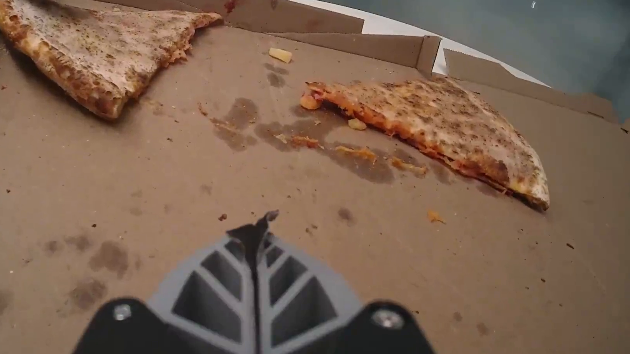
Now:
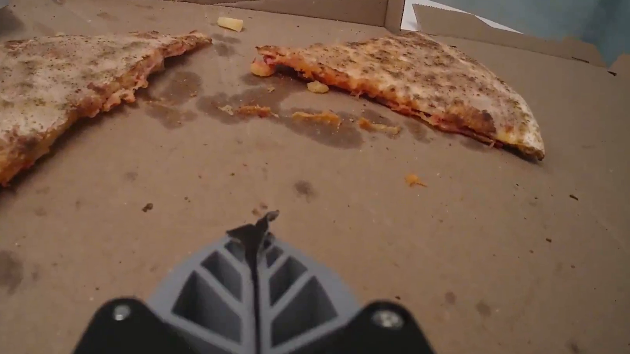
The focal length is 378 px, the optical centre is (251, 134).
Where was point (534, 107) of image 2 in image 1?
[544, 161]
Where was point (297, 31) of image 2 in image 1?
[335, 66]
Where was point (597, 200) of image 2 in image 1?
[588, 248]
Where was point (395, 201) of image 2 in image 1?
[419, 233]
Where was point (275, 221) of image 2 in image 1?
[323, 241]
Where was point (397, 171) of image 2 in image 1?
[421, 207]
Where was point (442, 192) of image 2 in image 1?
[458, 229]
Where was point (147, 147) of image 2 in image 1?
[217, 167]
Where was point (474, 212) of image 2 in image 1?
[482, 249]
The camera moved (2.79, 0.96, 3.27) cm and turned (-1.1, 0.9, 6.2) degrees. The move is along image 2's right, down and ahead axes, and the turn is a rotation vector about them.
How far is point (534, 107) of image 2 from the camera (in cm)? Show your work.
In image 1: (544, 161)
Lens distortion: too large to triangulate
Depth ≈ 30.4 cm
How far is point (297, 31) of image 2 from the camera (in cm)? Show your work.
In image 1: (335, 66)
Lens distortion: small
With the camera's turn undone = (335, 66) rotated by (1.1, -0.9, -6.2) degrees = (321, 50)
Disparity in x = 321 - 297 = 24 px
Pixels from centre = 321 - 251 = 70 px
Depth = (focal length · move right - pixels from centre · move ahead) / disparity = (378 · 2.79 - 70 · 3.27) / 24 = (1054.62 - 228.9) / 24 = 825.72 / 24 = 34.4 cm
